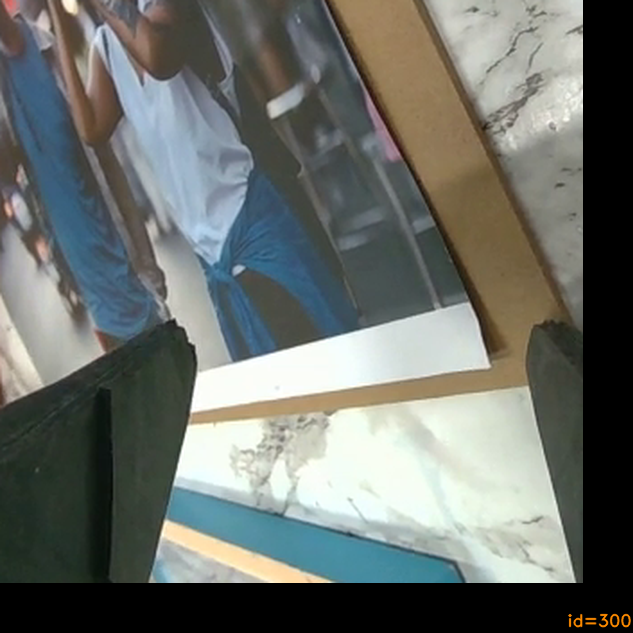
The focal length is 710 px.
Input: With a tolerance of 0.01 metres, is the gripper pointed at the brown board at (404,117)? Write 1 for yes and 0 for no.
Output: 0
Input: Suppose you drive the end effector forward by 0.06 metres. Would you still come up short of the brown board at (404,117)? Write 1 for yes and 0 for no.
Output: 0
